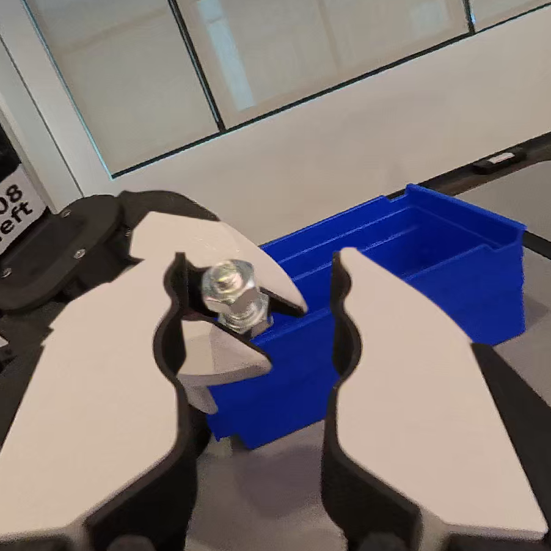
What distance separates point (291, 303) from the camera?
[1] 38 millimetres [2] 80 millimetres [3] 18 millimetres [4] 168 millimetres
4
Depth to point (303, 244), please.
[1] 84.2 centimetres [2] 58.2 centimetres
2
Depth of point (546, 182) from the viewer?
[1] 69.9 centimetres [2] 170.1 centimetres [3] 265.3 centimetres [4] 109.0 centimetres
1
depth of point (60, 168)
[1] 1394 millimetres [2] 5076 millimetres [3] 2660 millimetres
3
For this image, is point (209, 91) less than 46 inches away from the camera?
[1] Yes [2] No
2
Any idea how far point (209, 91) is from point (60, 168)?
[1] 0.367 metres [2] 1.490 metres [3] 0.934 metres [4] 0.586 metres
3
